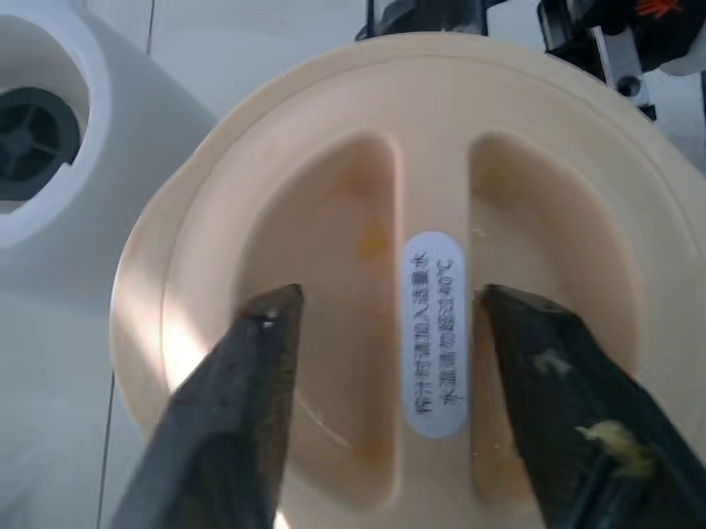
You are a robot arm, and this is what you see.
Please determine how far apart the spot at 50,104 and the spot at 232,400 are. Measure in cm. Just the number. 14.4
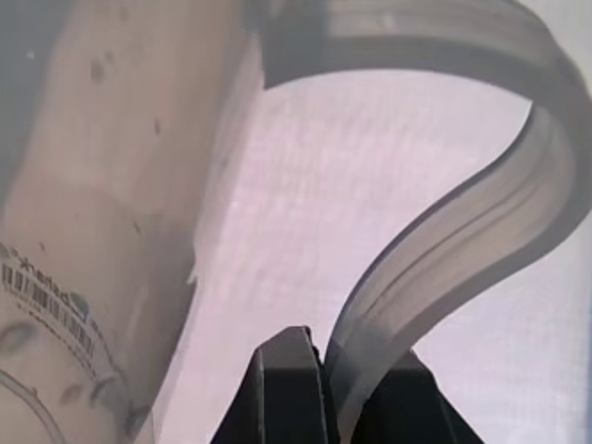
Please determine how far apart the spot at 248,407 and the spot at 350,321 are. Measure in cm. Just the number. 1.5
